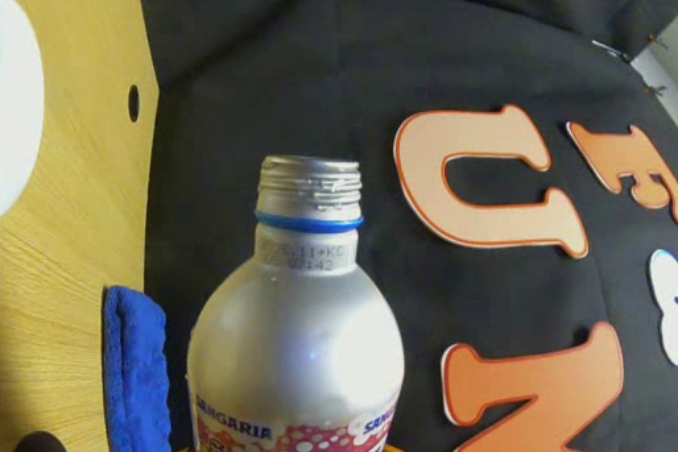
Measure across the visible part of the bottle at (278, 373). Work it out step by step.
Real size ~ 5.4 cm
Edges: (188, 383), (402, 360)
Apparent size = sqrt((402 - 188)**2 + (383 - 360)**2) = 215 px
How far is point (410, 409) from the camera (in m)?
0.467
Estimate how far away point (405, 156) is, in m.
0.588
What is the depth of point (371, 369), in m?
0.095
